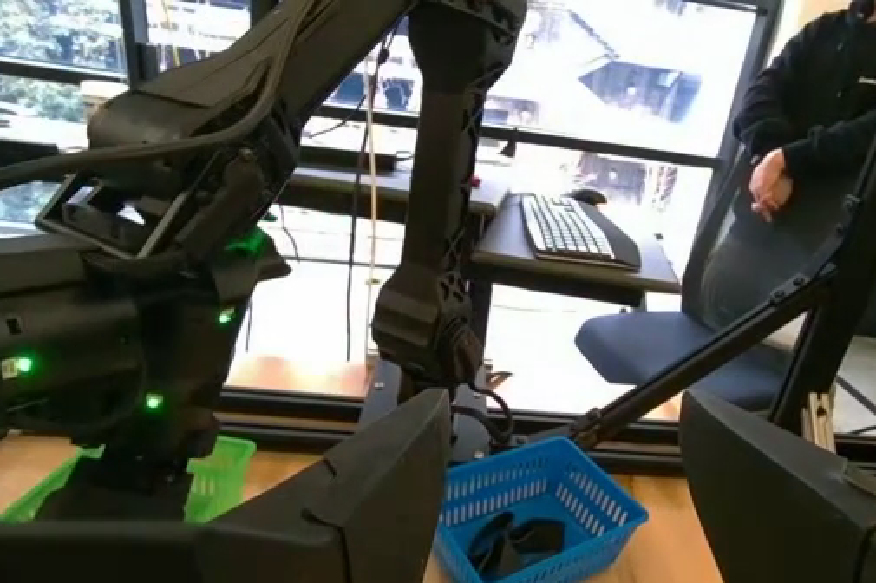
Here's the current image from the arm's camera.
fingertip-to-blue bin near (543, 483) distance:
420 millimeters
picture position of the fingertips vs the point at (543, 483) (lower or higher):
higher
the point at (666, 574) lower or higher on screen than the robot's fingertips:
lower
